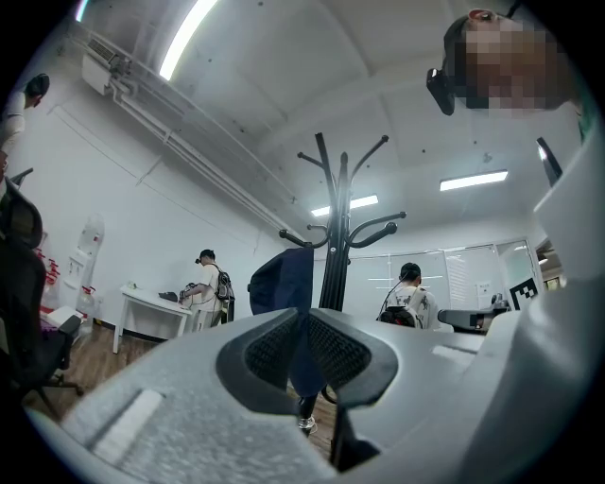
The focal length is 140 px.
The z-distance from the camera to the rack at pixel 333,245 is thirty-one centimetres.
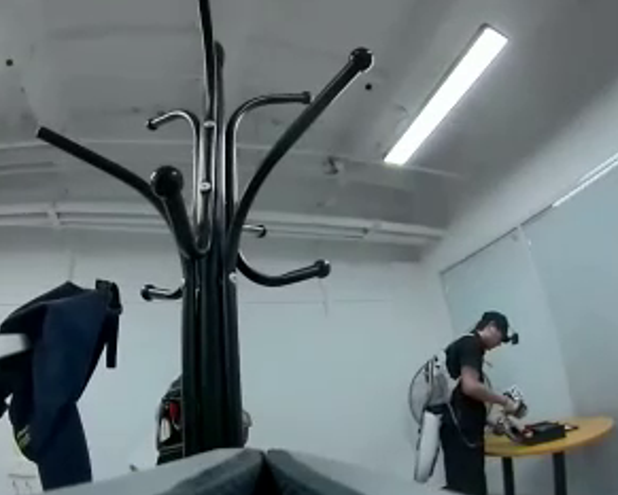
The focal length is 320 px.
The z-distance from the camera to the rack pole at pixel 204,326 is twenty-six centimetres.
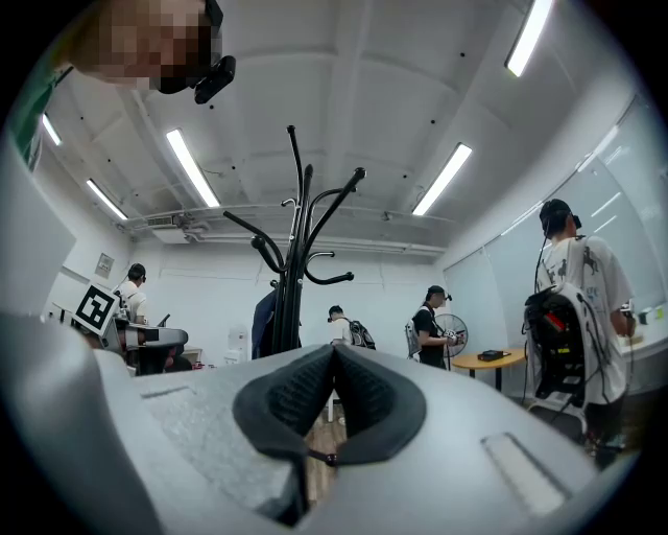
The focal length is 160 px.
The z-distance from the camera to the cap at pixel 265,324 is thirty-one centimetres.
